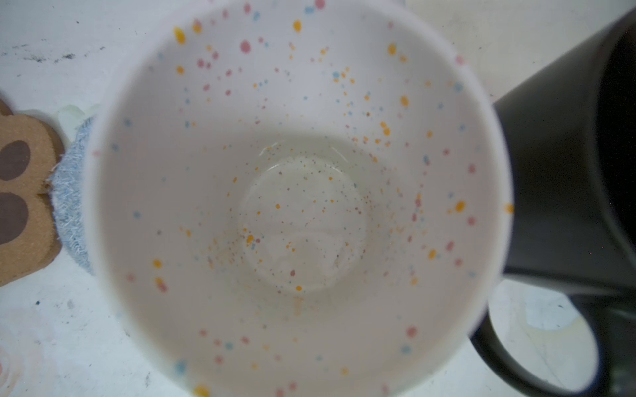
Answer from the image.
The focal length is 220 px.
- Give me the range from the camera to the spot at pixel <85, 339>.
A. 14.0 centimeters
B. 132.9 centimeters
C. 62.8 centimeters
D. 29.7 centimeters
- A
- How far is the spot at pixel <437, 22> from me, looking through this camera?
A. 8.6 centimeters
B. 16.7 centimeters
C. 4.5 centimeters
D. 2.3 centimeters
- B
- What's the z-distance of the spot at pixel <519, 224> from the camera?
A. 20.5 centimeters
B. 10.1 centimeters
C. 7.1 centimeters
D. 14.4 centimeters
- C
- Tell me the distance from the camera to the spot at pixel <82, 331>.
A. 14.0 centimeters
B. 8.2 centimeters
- A
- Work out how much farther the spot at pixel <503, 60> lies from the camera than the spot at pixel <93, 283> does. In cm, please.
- 2.4 centimeters.
